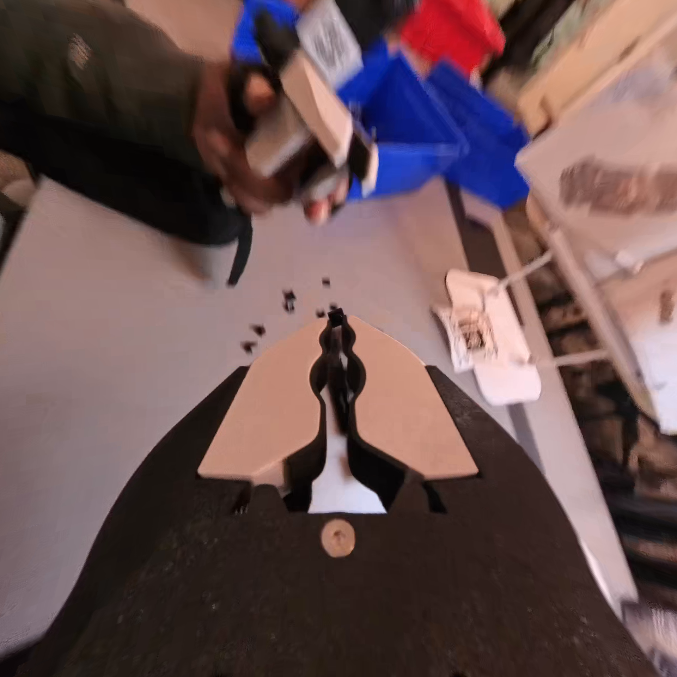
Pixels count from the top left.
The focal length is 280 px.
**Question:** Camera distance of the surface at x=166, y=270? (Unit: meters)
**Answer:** 0.257 m

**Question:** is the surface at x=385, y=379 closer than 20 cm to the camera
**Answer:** yes

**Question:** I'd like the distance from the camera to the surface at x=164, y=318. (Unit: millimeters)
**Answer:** 242 mm

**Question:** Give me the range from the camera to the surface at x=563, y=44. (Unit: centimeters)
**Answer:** 391.5 cm

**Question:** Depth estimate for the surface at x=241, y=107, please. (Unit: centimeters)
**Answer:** 15.7 cm

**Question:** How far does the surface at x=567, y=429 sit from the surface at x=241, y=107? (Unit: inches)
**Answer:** 24.8 in

